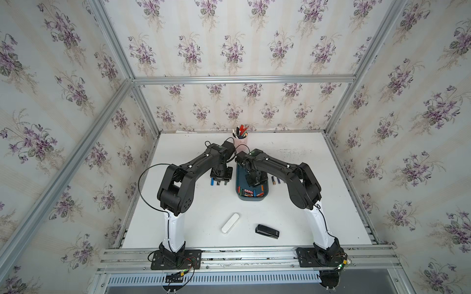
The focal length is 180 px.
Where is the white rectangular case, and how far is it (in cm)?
(226, 228), 79.6 cm
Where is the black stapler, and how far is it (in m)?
(260, 229), 0.791 m
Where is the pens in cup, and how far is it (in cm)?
(241, 132), 109.1 cm
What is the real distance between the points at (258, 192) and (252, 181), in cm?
9.9
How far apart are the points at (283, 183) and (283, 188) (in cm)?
3.0
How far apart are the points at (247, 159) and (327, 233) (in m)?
0.389
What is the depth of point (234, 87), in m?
1.031
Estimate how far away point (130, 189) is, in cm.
97.0
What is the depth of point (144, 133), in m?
1.124
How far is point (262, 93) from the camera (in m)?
1.062
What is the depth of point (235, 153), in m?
0.835
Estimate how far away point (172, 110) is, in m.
1.134
